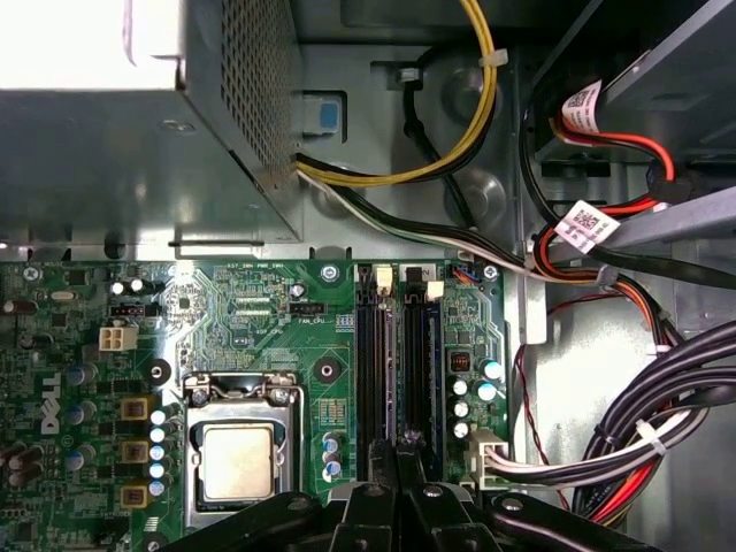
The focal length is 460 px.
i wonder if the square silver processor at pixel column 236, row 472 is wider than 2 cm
Yes
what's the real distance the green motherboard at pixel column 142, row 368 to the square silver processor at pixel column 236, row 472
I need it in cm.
Just about 6.2 cm.
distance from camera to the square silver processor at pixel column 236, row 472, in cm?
About 19.5 cm.
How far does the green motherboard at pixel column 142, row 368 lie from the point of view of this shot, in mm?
About 203 mm from the camera.
